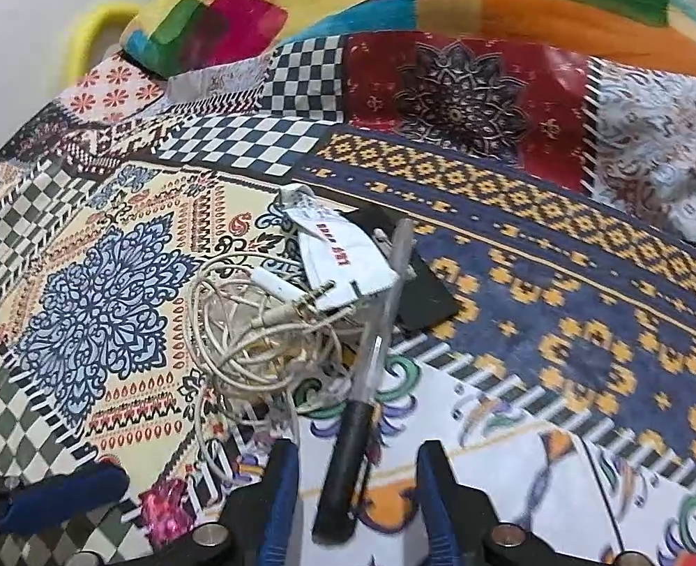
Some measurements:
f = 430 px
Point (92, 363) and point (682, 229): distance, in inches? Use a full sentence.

The actual distance between point (92, 363) and point (682, 229) is close to 13.7 inches.

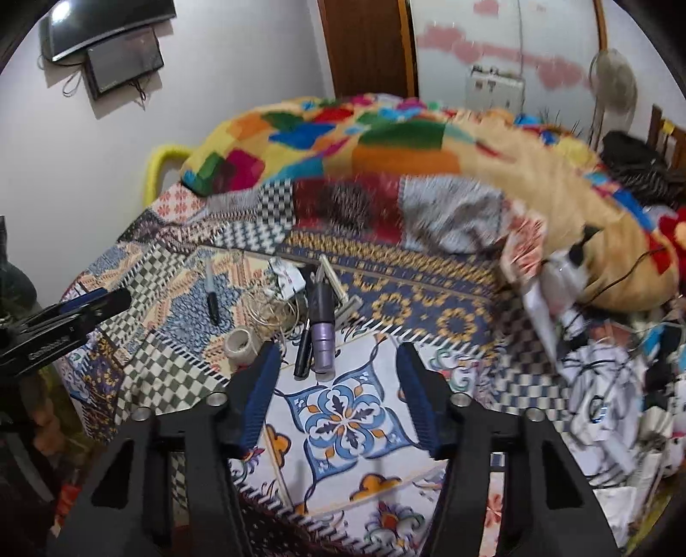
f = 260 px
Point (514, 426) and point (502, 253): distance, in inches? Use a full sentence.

The actual distance between point (514, 426) and point (502, 253) is close to 12.9 inches.

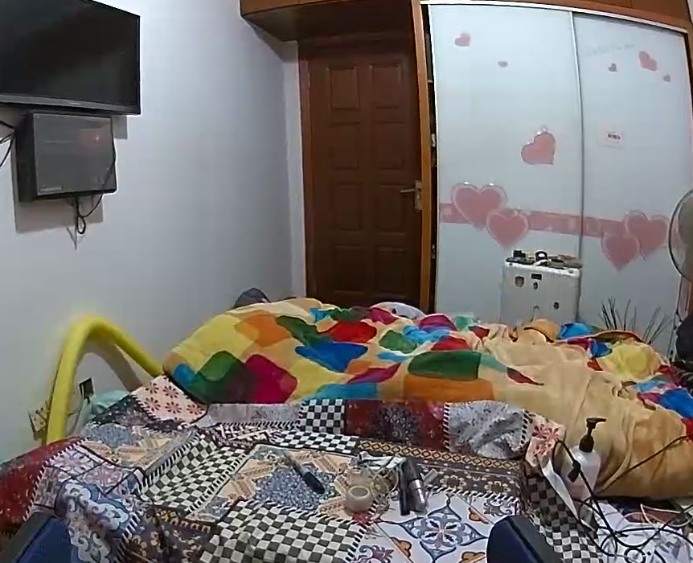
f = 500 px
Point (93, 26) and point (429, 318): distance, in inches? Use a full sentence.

The actual distance between point (93, 26) and point (429, 318) is close to 61.4 inches.

